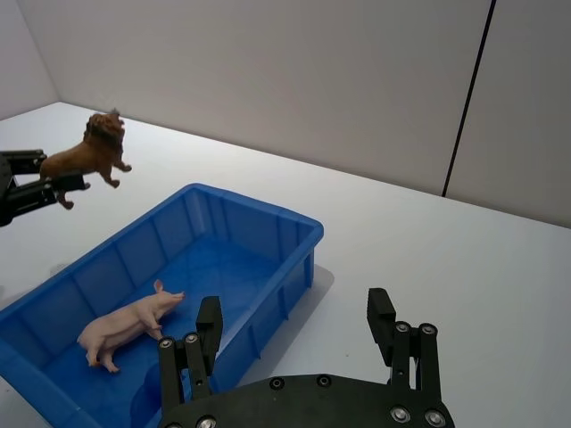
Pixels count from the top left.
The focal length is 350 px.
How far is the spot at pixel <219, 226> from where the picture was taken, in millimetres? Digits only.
425
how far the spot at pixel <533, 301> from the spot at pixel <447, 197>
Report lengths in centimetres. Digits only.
19.5
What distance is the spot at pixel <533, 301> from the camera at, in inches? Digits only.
13.5
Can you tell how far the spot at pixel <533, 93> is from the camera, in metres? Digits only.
0.382
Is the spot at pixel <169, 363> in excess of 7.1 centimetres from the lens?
Yes
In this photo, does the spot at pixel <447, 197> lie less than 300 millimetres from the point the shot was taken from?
No
